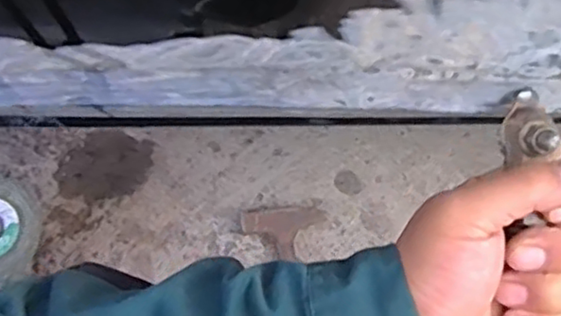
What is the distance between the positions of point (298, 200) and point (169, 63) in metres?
0.480

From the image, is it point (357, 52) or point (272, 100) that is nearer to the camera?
point (357, 52)

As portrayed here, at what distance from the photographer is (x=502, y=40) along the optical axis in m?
0.277

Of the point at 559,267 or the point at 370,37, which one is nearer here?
the point at 370,37

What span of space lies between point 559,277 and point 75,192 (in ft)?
1.934

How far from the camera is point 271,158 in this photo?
0.771 metres

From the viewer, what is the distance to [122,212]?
0.761 meters

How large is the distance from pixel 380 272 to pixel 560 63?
4.81 inches

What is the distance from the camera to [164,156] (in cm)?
77.0

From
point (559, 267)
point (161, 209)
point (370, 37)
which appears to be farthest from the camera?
point (161, 209)

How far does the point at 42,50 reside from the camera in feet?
0.922

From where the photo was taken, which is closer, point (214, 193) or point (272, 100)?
point (272, 100)

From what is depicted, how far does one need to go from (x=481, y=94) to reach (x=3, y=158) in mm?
617

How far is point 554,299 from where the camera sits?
1.002ft

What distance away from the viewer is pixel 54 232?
0.760m

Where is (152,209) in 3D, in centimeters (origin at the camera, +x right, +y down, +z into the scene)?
(-14.3, 5.8, 76.0)

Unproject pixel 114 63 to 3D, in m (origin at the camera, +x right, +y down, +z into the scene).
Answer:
(-0.073, -0.042, 0.298)

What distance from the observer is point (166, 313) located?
1.005 feet

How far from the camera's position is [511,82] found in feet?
1.011

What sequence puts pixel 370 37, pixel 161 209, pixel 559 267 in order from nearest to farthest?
pixel 370 37, pixel 559 267, pixel 161 209

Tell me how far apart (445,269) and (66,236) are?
566 millimetres

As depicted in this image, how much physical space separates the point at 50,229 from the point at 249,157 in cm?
23.5

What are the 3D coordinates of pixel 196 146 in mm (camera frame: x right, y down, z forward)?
(-96, -14, 771)
